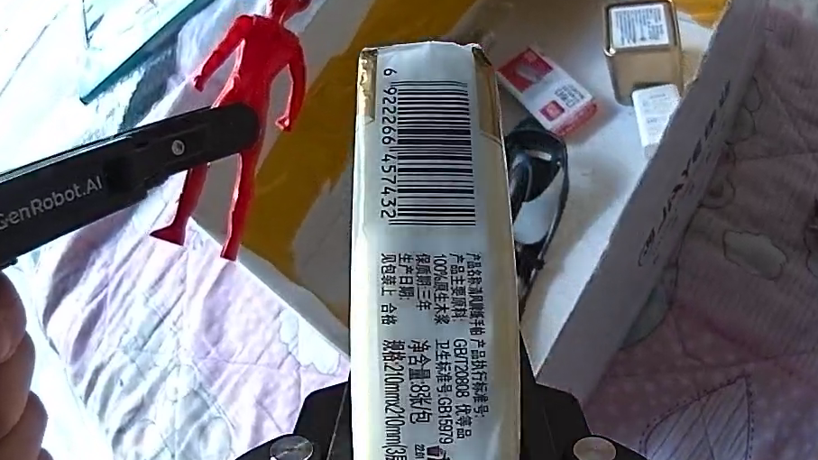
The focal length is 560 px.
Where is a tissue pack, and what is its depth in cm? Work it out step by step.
Location: (434, 271)
Edge pixels: (351, 281), (517, 279)
Span in pixels = √((517 - 351)² + (281 - 279)²) = 166 px
Physical span ≈ 2.4 cm
Distance from the camera = focal length · physical span / span in pixels = 560 · 2.4 / 166 = 8.1 cm
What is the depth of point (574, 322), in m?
0.185
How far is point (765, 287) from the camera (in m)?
0.263
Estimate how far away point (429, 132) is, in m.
0.088
